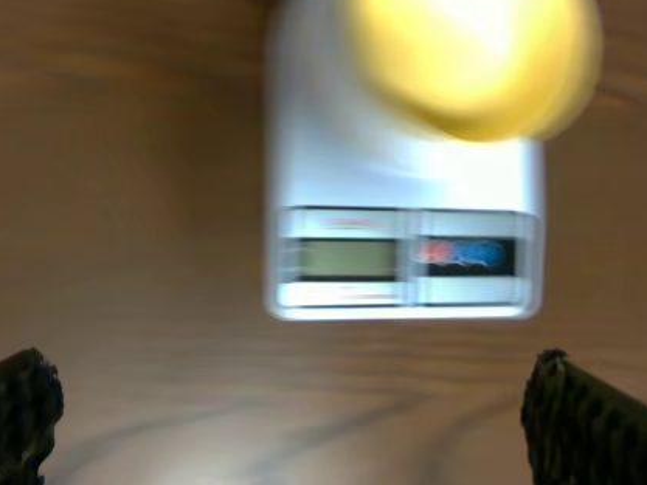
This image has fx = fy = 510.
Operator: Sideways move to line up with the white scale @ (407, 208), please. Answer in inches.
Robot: Looks like 2.4 in right.
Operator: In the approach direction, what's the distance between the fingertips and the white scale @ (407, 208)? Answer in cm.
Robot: Looks like 18.2 cm.
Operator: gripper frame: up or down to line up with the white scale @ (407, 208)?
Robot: Go down.
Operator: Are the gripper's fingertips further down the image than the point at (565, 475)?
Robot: No.
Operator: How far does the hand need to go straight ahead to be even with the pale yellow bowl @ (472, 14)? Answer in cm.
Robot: 21.5 cm ahead.
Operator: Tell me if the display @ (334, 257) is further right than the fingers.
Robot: yes
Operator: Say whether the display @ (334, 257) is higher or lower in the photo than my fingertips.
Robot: The display @ (334, 257) is higher in the photo.
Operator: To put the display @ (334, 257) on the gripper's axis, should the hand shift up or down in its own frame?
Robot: Move down.
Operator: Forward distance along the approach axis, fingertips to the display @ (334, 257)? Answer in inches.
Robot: Looks like 6.5 in.
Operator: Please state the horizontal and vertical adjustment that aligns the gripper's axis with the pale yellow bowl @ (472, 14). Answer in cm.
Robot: Move 9.3 cm right and 4.8 cm up.
